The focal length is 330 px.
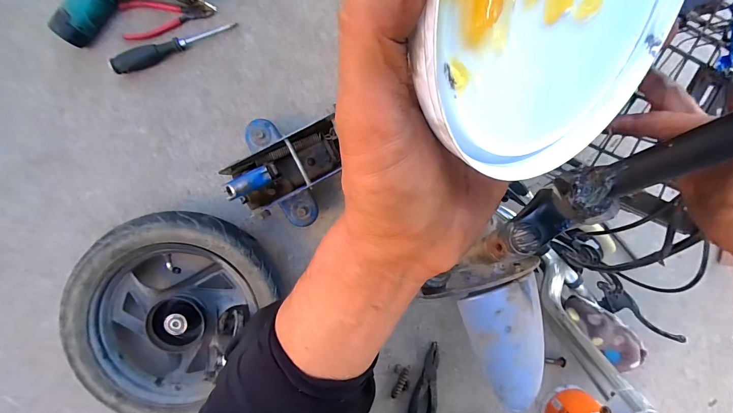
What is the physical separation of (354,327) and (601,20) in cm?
17.1

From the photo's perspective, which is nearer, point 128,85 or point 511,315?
point 511,315

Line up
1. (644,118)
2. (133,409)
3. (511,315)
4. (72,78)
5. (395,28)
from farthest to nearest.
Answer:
(72,78) > (133,409) > (511,315) > (644,118) > (395,28)

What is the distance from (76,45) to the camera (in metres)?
0.544

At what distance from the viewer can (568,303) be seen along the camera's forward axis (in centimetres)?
58.7

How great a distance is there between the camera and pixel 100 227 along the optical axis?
0.587 metres

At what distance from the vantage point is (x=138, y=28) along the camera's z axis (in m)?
0.558

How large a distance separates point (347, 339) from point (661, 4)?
207 millimetres

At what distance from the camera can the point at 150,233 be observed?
51.1 centimetres

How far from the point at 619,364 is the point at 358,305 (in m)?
0.665

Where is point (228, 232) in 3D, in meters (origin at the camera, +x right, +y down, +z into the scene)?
(-0.220, 0.042, 0.524)

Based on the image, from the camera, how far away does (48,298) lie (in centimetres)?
56.6

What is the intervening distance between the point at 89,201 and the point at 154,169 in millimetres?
133

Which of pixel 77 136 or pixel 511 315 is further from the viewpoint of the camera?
pixel 77 136

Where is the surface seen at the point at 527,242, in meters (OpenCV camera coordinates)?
(0.126, 0.028, 0.257)

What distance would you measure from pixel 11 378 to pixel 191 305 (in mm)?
349

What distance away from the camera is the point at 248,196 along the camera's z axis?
0.511 m

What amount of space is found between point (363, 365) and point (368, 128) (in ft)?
0.462

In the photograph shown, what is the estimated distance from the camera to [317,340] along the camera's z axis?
169 mm

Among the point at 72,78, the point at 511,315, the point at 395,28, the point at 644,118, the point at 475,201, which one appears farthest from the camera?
the point at 72,78

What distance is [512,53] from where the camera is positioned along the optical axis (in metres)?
0.114

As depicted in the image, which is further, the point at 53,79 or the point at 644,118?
the point at 53,79

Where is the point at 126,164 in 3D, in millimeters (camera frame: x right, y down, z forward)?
(-433, -77, 593)
